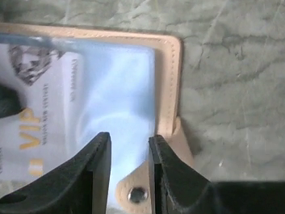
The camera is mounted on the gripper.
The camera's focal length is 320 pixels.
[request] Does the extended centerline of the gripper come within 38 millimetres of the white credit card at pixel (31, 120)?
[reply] no
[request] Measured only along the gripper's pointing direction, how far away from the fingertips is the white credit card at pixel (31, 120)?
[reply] 30 millimetres
